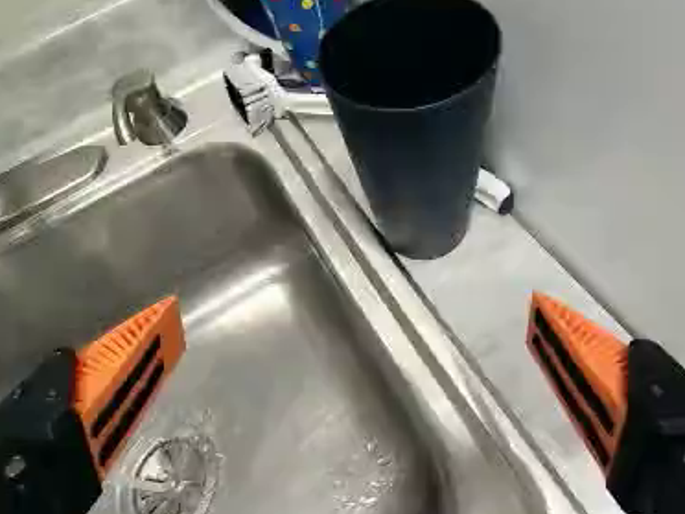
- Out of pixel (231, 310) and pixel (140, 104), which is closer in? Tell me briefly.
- Pixel (140, 104) is the nearer one.
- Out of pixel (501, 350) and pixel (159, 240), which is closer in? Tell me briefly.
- Pixel (501, 350) is the nearer one.
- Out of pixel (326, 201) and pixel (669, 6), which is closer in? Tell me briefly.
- Pixel (669, 6) is the nearer one.
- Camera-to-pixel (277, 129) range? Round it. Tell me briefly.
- Roughly 42 cm from the viewpoint.
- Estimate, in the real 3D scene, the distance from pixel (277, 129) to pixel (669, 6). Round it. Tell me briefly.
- The distance is about 33 cm.
